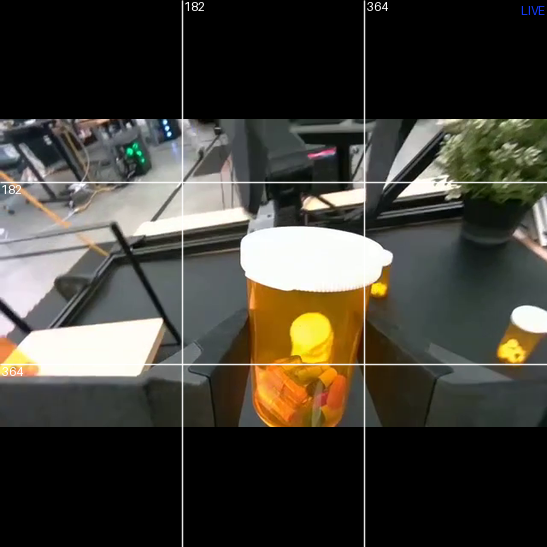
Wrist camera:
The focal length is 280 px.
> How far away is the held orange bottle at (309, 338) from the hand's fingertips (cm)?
2.9 centimetres
